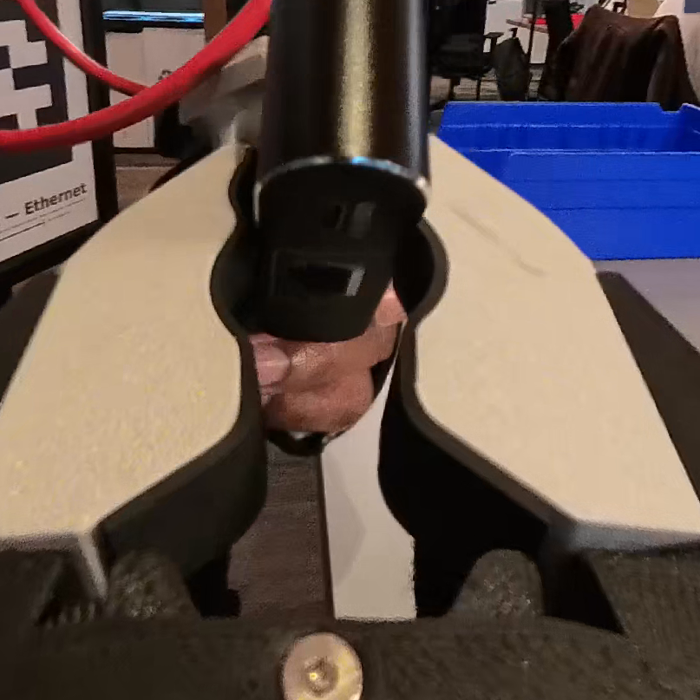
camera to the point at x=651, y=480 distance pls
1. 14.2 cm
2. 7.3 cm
2
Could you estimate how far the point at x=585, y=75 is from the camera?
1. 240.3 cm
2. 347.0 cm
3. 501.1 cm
1
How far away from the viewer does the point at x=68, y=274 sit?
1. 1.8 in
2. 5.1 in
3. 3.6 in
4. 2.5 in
3
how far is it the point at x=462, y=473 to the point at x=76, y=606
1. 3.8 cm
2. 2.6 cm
1
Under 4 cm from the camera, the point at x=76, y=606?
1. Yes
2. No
2
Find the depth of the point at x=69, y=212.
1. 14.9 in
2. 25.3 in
2
